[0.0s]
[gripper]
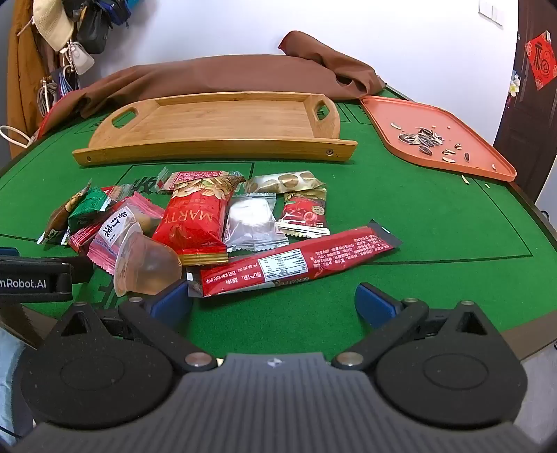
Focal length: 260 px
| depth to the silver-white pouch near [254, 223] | 0.184 m |
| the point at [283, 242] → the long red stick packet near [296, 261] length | 0.021 m |
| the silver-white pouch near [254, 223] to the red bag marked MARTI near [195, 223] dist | 0.043 m |
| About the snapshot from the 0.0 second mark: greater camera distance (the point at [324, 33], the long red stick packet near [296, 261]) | the point at [324, 33] |
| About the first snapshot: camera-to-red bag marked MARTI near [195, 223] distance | 0.162 m |
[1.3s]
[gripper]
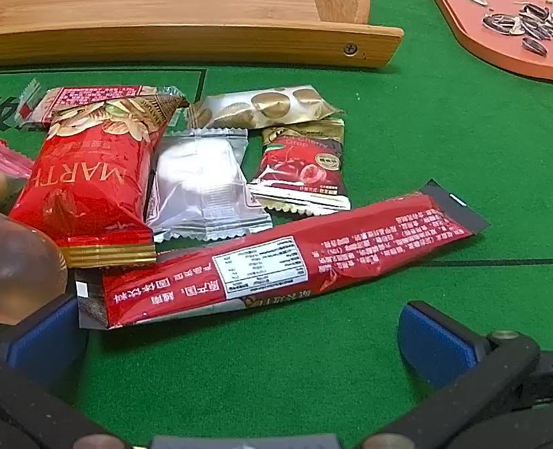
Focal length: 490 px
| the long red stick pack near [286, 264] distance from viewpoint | 0.164 m |
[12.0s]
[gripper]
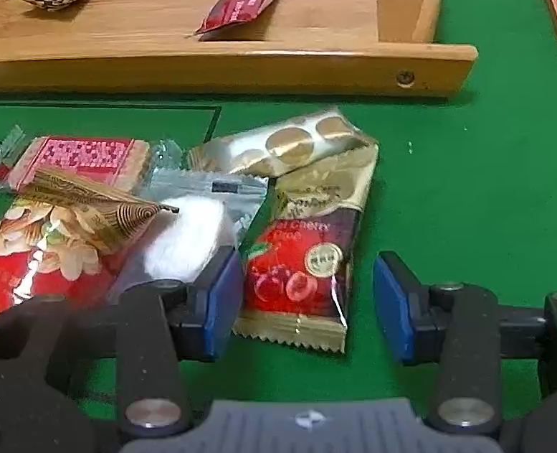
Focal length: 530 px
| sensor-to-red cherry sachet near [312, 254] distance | 0.165 m |
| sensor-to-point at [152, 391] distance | 0.067 m |
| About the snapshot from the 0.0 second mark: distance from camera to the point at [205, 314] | 0.147 m |
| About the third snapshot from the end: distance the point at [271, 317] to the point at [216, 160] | 0.206 m |
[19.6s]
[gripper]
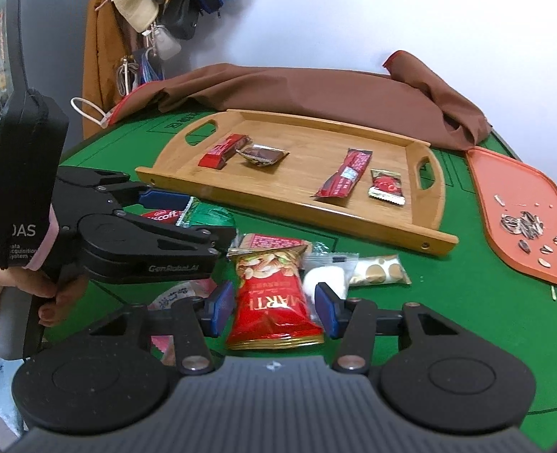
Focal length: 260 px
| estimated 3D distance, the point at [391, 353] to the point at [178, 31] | 1.029 m |
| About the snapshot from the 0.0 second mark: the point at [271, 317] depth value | 0.147 m |
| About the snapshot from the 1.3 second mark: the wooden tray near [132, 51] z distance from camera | 0.276 m |
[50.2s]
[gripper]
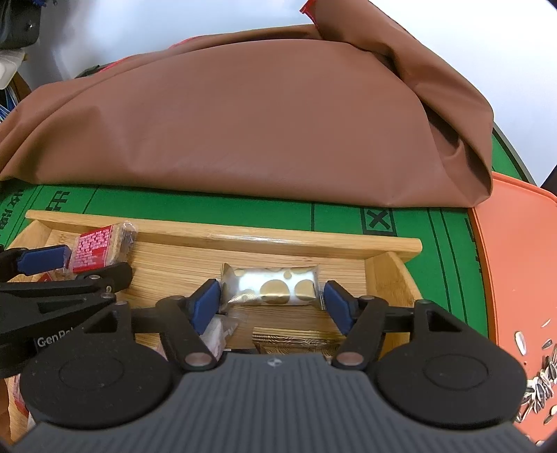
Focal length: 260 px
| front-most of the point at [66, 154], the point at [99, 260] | the point at [99, 260] |
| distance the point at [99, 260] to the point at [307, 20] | 0.663 m |
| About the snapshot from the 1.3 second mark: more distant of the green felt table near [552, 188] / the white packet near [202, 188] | the green felt table |
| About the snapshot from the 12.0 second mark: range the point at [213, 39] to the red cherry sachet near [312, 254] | 0.156 m |
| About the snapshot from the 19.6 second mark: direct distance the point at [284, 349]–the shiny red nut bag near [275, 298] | 0.033 m |
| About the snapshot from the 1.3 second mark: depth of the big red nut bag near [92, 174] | 0.160 m |
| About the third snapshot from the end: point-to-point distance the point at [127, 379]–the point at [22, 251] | 0.098 m |
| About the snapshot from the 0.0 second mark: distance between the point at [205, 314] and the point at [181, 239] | 0.049 m |
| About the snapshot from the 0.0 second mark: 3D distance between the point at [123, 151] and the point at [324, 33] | 0.950 m |
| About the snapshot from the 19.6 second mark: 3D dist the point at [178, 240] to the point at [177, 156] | 0.228 m |
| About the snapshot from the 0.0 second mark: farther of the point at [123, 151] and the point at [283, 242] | the point at [123, 151] |
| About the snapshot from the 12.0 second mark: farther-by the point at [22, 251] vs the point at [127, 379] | 0.079 m |
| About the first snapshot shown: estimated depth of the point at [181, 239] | 0.159 m |
